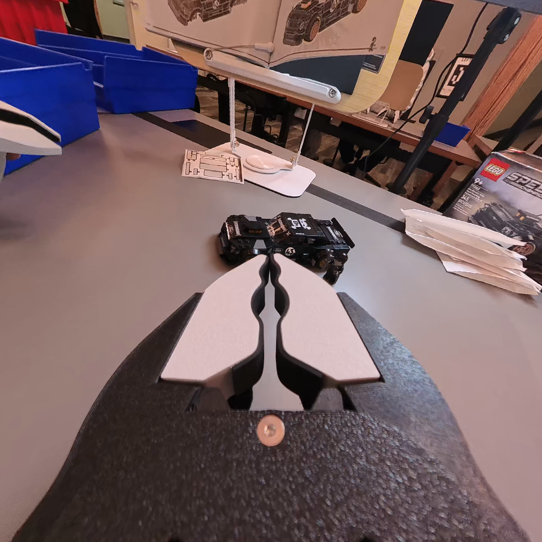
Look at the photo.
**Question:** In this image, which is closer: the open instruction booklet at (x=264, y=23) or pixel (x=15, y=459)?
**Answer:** Pixel (x=15, y=459)

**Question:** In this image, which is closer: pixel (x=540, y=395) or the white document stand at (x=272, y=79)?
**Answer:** Pixel (x=540, y=395)

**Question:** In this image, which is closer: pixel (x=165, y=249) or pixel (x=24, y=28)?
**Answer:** Pixel (x=165, y=249)

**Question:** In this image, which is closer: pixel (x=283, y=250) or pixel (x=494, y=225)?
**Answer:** Pixel (x=283, y=250)

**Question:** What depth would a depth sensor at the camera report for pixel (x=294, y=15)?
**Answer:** Approximately 280 millimeters

